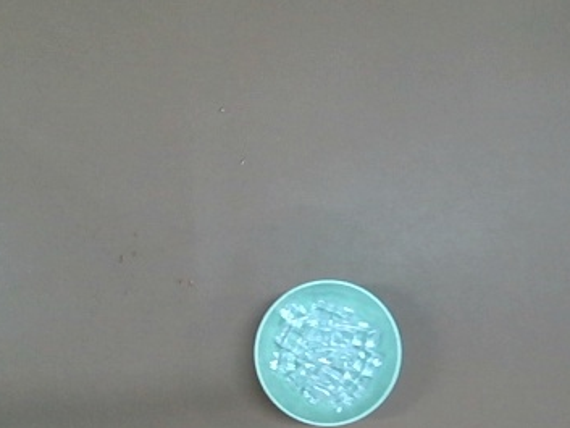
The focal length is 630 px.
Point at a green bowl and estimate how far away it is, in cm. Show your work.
Location: (351, 370)
Endpoints: (254, 352), (401, 352)
Apparent span = 401 − 254 = 147 px
Physical span ≈ 13.7 cm
Distance = focal length × physical span ÷ apparent span = 630 × 13.7 ÷ 147 = 58.7 cm
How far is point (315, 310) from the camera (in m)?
0.600
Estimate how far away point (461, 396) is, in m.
0.632
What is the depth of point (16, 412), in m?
0.611
